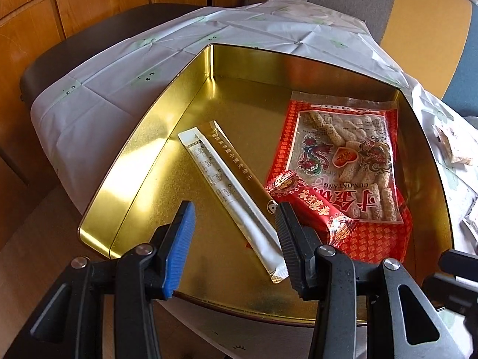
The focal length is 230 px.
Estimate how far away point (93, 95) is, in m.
0.285
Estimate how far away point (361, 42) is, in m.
0.451
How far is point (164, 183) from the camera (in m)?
0.197
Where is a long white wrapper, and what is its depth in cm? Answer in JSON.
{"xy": [251, 221], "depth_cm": 16.2}
